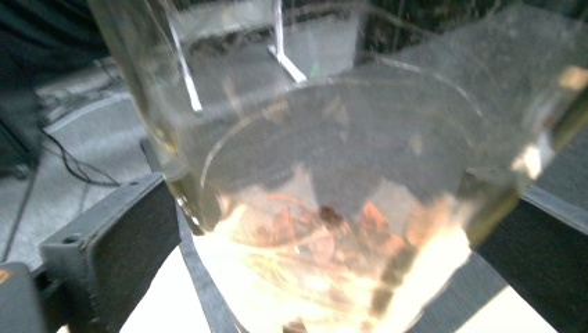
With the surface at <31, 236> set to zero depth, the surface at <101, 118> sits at 0.48 m.
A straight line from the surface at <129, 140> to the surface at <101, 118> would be 0.28 m long.
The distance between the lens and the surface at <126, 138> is 1.50 m.
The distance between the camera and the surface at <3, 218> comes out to 1.18 m.
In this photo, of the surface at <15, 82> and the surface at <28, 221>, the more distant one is the surface at <15, 82>.
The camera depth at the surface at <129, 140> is 1.48 m.
